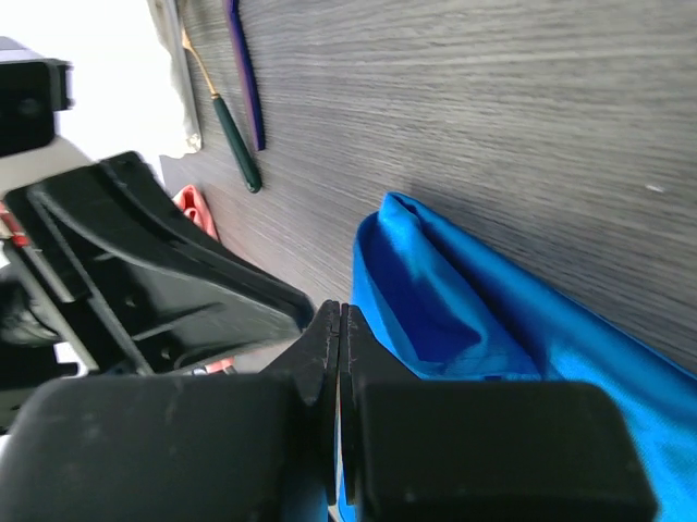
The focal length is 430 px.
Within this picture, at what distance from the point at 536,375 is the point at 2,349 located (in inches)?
11.24

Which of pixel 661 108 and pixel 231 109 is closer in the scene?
pixel 661 108

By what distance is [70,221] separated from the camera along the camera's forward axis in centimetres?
16.9

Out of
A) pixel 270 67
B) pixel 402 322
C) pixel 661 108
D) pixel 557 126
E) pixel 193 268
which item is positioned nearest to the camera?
pixel 661 108

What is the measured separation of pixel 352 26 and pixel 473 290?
0.13m

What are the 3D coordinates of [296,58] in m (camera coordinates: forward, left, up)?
(0.245, 0.031, 0.117)

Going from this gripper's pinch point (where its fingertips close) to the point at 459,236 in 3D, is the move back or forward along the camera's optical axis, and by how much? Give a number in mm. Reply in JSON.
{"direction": "forward", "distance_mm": 19}

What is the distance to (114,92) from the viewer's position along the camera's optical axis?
0.65 metres

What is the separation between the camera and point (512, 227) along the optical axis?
0.15 meters

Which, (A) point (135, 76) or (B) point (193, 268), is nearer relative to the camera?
(B) point (193, 268)

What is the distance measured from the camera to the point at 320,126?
0.24 meters

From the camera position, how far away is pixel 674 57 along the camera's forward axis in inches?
3.99

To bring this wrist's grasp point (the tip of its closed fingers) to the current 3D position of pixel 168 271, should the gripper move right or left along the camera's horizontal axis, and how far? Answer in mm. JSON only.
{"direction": "left", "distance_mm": 72}

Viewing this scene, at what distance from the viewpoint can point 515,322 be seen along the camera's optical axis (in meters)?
0.15

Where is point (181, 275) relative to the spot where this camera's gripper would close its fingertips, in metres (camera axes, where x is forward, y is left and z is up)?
(0.026, 0.067, 0.012)

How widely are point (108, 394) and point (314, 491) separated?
46 millimetres

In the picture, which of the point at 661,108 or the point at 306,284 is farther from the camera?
the point at 306,284

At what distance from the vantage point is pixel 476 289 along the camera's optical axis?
0.16 metres

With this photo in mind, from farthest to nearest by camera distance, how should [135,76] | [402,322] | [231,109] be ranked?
[135,76] > [231,109] > [402,322]

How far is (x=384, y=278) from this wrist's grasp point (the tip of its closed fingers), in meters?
0.03

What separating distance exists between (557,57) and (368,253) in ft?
0.31

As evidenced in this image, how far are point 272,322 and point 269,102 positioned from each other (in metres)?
0.18

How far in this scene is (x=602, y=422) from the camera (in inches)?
1.30

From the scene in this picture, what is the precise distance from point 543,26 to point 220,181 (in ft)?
1.17

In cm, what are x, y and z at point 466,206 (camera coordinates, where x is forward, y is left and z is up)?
(16.8, -4.6, 2.1)

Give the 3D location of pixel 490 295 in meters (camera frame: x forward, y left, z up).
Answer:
(0.158, -0.052, -0.013)

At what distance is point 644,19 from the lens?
104 mm
